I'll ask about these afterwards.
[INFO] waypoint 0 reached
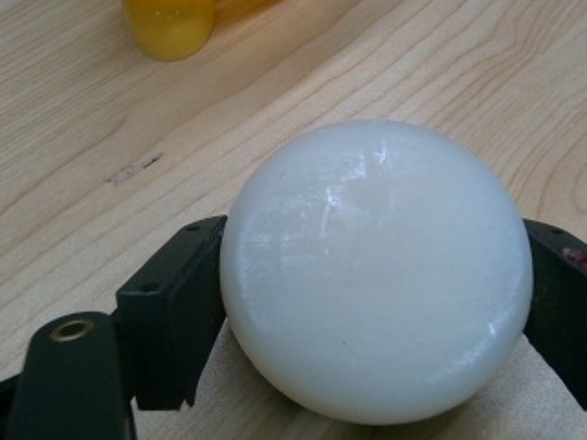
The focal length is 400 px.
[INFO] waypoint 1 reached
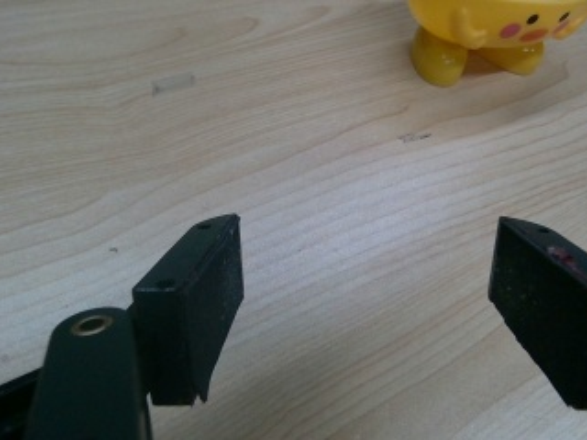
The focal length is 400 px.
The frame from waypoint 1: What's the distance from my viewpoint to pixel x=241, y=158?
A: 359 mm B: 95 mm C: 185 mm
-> C
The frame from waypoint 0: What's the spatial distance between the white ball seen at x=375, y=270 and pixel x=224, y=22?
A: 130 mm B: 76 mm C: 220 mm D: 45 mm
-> A
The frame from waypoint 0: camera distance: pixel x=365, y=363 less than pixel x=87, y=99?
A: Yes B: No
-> A
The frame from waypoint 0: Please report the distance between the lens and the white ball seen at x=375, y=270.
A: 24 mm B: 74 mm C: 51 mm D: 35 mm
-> B
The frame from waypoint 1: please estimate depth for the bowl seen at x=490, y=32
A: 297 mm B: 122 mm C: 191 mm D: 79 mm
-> C
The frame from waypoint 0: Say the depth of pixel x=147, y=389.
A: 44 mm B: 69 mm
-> B
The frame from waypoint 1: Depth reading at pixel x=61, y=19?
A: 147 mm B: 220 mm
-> B
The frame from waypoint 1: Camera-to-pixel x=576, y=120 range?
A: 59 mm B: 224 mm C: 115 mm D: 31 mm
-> B
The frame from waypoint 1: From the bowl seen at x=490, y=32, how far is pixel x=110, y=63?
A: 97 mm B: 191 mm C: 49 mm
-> B
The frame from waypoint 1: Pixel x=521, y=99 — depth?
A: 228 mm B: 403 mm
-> A
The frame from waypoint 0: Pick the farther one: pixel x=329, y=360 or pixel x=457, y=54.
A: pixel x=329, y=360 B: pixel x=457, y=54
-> B
